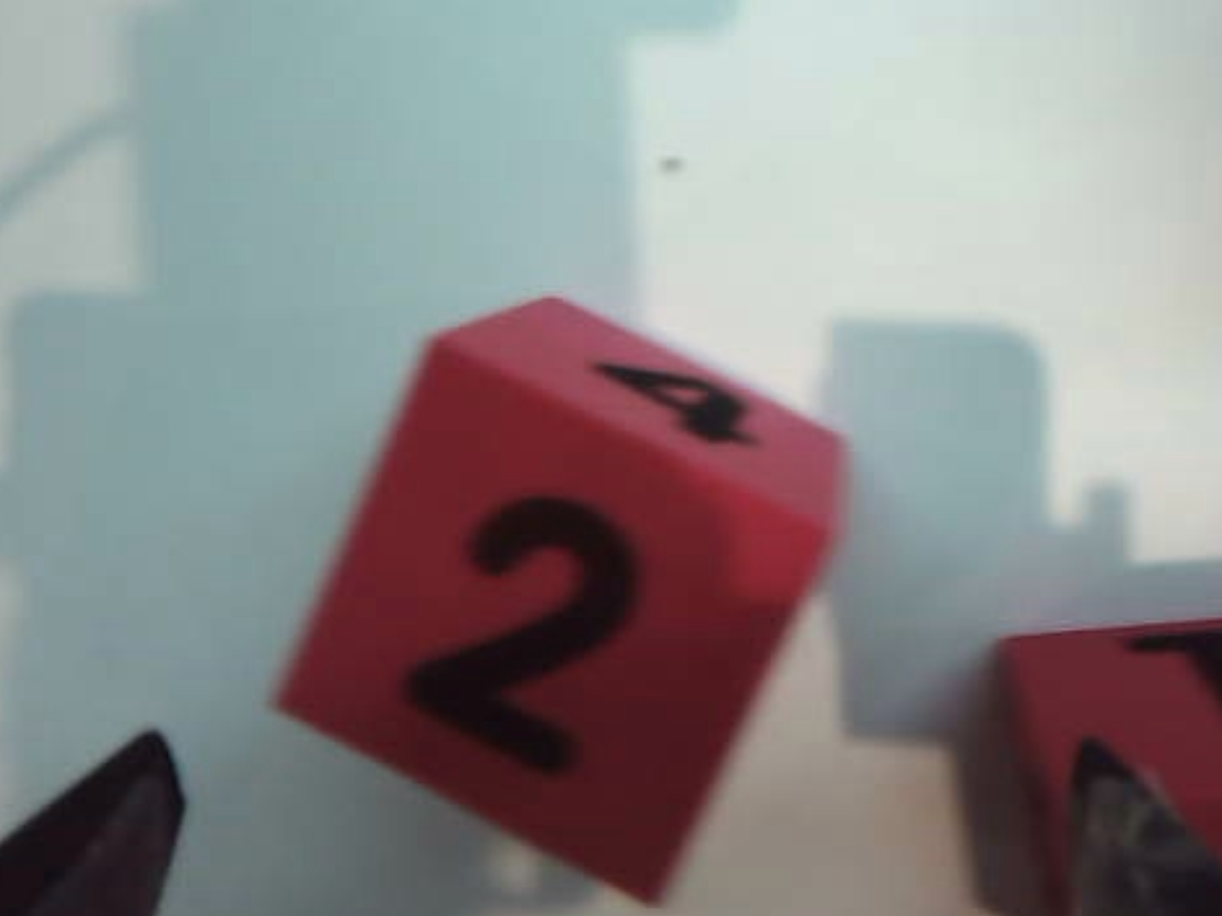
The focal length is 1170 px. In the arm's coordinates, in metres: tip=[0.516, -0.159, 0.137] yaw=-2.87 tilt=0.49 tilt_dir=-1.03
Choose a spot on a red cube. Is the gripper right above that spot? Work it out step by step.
Red cube: at (559, 595)
Where the gripper would land: (694, 637)
Error right in the image ≈ -0.016 m
Error up in the image ≈ 0.003 m
Image right, in the arm's axes = (cos(yaw), sin(yaw)) = (cos(-2.87), sin(-2.87)) = (-0.963, -0.268)
Image up, in the arm's axes = (-sin(yaw), cos(yaw)) = (0.268, -0.963)
Move = error right × image right + error up × image up = -0.016 × (-0.963, -0.268) + 0.003 × (0.268, -0.963) = (0.016, 0.001) m
New position = tip + move = (0.516, -0.159) + (0.016, 0.001) = (0.532, -0.158) m
Length of the move = √(0.016² + 0.001²) = 0.016 m
Lined up (within 0.02 m)? 0.016 < 0.02, so yes
